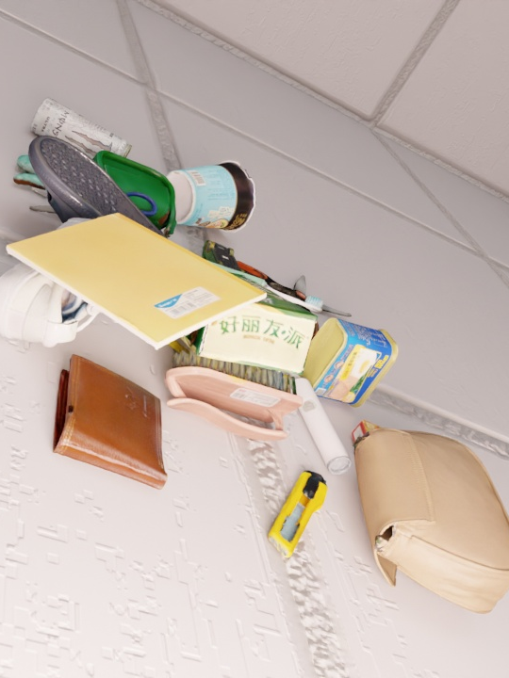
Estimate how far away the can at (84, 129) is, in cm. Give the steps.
Edges: (35, 112), (126, 157)
Real size across the line of sight: about 15.1 cm
Size in the image = sqrt((126 - 35)^2 + (157 - 112)^2) = 102 px
Focal length: about 860 px
Distance = focal length * real size / size in the image = 860 * 15.1 / 102 = 127.3 cm
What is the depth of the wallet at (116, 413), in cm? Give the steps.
Edges: (71, 355), (162, 487)
Real size across the line of sight: about 14.1 cm
Size in the image = sqrt((162 - 71)^2 + (487 - 355)^2) = 160 px
Distance = focal length * real size / size in the image = 860 * 14.1 / 160 = 75.8 cm
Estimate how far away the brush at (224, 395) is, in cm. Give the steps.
Edges: (165, 373), (299, 407)
Real size across the line of sight: about 14.1 cm
Size in the image = sqrt((299 - 165)^2 + (407 - 373)^2) = 138 px
Distance = focal length * real size / size in the image = 860 * 14.1 / 138 = 87.9 cm
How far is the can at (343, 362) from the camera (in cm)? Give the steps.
Edges: (310, 343), (392, 366)
Real size across the line of sight: about 10.3 cm
Size in the image = sqrt((392 - 310)^2 + (366 - 343)^2) = 85 px
Distance = focal length * real size / size in the image = 860 * 10.3 / 85 = 104.2 cm
